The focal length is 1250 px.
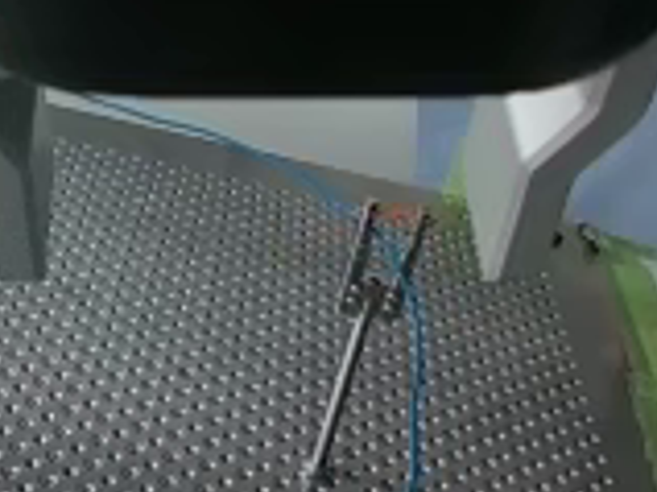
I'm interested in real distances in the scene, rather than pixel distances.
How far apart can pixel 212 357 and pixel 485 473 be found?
0.561 feet

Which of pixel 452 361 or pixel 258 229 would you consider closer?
pixel 452 361

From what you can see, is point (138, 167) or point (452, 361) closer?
point (452, 361)

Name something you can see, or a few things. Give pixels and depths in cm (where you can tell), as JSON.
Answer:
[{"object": "cable", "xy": [415, 398]}, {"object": "thin post", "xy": [349, 365], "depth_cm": 66.3}]

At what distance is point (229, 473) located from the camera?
0.673 m

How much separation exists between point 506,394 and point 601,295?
18.6 cm

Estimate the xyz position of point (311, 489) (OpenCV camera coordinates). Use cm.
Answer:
(-0.9, 13.1, 68.1)

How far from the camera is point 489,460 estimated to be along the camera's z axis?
0.747 metres

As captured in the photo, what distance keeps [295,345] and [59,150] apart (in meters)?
0.275

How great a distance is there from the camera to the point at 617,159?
4.165 ft

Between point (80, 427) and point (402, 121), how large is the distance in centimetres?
74.7

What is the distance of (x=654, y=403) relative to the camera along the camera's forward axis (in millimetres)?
851

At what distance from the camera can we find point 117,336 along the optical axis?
29.70 inches

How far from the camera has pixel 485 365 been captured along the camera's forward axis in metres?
0.837

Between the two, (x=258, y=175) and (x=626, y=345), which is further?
(x=258, y=175)

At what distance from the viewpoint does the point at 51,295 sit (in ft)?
2.537

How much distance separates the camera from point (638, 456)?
794 millimetres

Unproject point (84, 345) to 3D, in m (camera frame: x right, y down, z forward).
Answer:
(-0.144, 0.059, 0.736)
